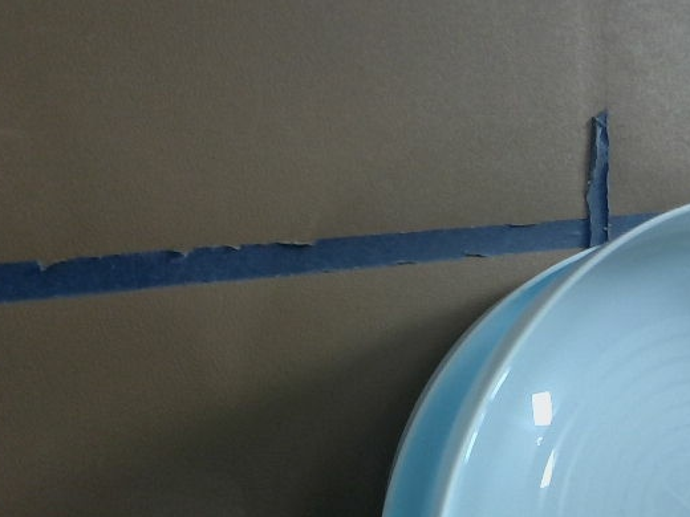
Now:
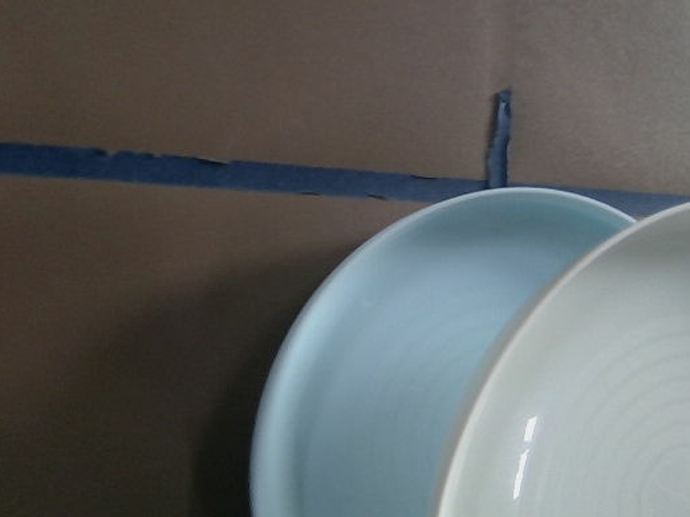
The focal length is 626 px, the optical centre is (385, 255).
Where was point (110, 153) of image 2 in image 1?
[185, 252]
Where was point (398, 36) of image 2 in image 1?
[483, 68]
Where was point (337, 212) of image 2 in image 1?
[435, 279]
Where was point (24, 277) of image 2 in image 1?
[109, 407]
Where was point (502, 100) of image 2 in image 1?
[598, 124]
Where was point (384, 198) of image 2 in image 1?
[482, 255]
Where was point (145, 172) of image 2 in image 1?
[225, 269]
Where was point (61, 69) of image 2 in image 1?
[117, 165]
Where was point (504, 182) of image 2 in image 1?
[606, 216]
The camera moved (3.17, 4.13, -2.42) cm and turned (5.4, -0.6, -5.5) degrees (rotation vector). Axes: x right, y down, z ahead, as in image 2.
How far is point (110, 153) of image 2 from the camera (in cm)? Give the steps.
In image 1: (185, 252)
Lens distortion: small
Corrected for the turn = (185, 252) rotated by (-5.4, 0.6, 5.5) degrees = (190, 292)
Shift in y = 292 − 153 = 139 px
Pixels from centre = 292 − 255 = 37 px
Depth = (focal length × move down − pixels from centre × move ahead) / shift = (626 × 4.13 − 37 × (-2.42)) / 139 = (2585.38 − (-89.54)) / 139 = 2674.92 / 139 = 19.2 cm
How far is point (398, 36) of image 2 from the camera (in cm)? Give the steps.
In image 1: (483, 68)
Lens distortion: small
Corrected for the turn = (483, 68) rotated by (-5.4, 0.6, 5.5) degrees = (502, 141)
Shift in y = 141 − 36 = 105 px
Pixels from centre = 141 − 255 = -114 px
Depth = (focal length × move down − pixels from centre × move ahead) / shift = (626 × 4.13 − (-114) × (-2.42)) / 105 = (2585.38 − 275.88) / 105 = 2309.5 / 105 = 22.0 cm
